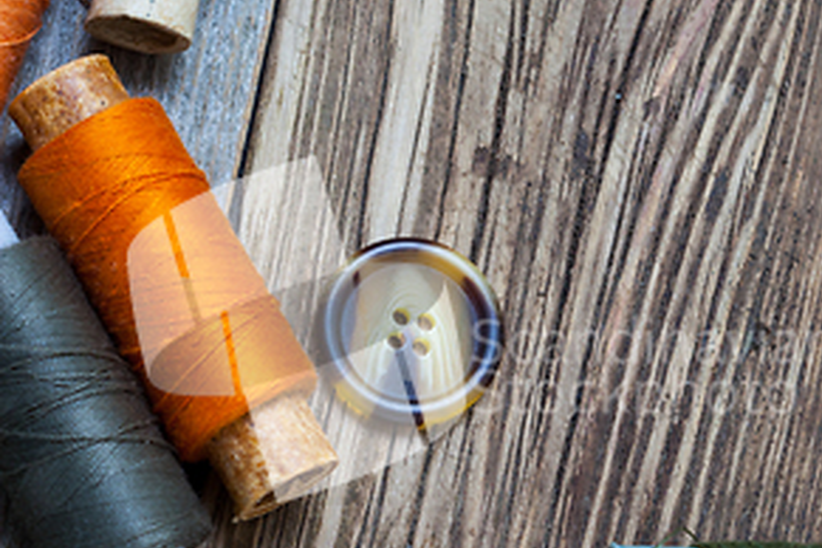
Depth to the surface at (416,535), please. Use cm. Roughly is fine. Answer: Around 30 centimetres
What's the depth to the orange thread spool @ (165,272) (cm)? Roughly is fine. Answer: Around 28 centimetres
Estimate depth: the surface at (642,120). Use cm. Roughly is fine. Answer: Around 31 centimetres
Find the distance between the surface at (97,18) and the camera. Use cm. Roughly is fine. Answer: Around 29 centimetres
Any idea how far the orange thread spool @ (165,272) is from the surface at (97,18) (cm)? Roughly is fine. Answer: Around 4 centimetres
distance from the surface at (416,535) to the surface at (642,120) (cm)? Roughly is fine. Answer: Around 7 centimetres
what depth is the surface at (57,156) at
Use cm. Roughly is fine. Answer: Around 28 centimetres
